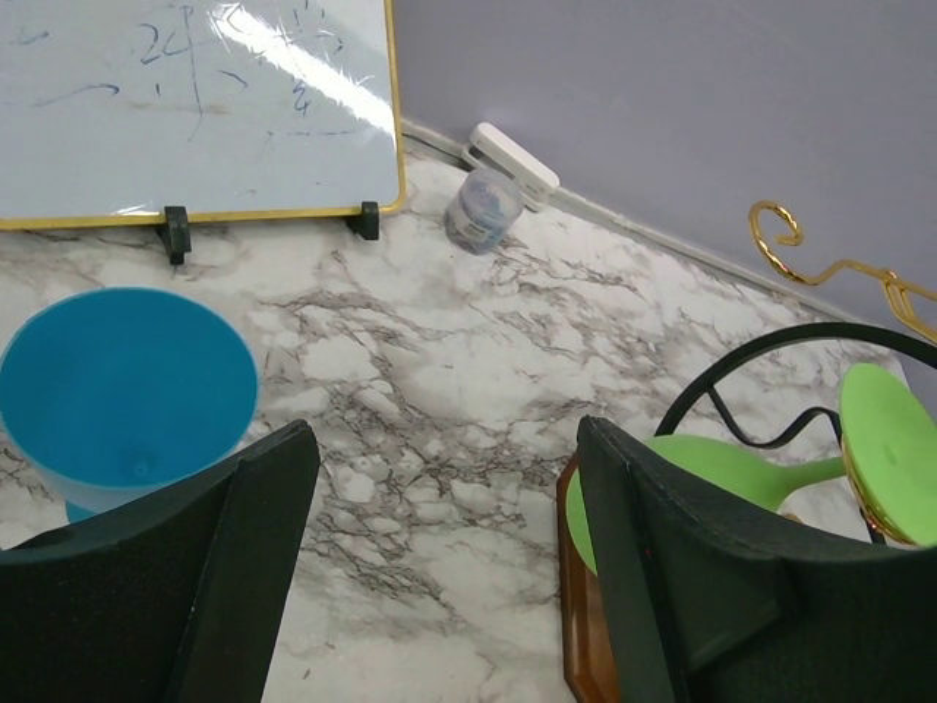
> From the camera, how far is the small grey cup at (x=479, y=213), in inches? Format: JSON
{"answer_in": 20}
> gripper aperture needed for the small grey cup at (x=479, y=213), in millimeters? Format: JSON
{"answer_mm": 55}
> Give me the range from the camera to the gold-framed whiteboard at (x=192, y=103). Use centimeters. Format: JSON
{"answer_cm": 39}
